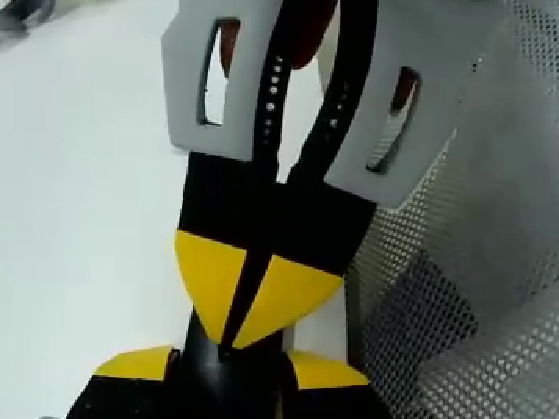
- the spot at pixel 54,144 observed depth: 20.2 centimetres
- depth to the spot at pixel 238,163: 8.5 centimetres
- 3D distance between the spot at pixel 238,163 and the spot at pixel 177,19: 4.0 centimetres
